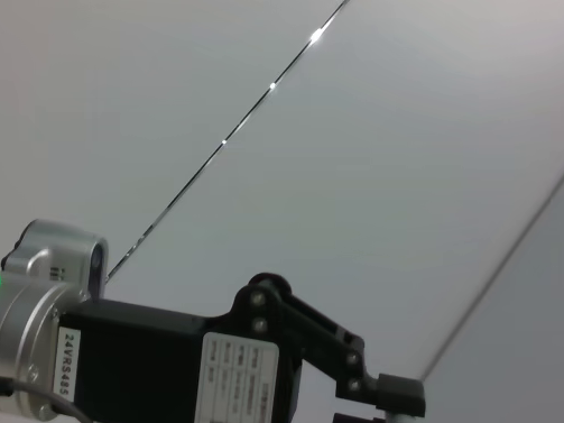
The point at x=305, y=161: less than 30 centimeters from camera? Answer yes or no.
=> No.
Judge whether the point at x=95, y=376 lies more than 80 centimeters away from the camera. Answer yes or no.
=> No.
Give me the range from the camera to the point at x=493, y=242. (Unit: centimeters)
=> 82.9 centimeters.
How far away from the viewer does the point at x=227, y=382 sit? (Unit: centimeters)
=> 31.7 centimeters.
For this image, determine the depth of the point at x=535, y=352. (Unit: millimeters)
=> 699 millimeters.
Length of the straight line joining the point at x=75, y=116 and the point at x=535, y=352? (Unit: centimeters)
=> 51.9 centimeters.
